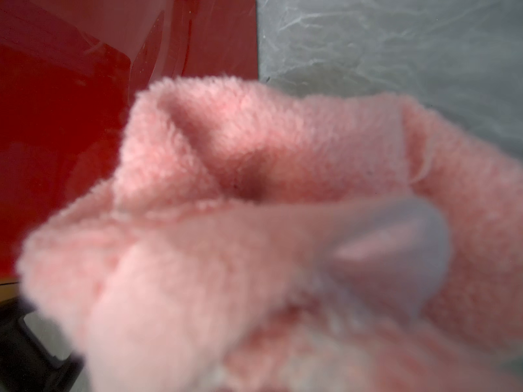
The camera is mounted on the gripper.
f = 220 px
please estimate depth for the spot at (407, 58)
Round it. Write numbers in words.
nine centimetres

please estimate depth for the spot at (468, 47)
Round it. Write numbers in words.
eight centimetres

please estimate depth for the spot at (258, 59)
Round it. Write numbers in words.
fourteen centimetres

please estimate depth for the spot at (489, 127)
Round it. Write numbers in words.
eight centimetres

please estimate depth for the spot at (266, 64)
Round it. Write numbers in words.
thirteen centimetres

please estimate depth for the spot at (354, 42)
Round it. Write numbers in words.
eleven centimetres

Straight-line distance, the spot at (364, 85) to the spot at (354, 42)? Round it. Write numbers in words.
two centimetres

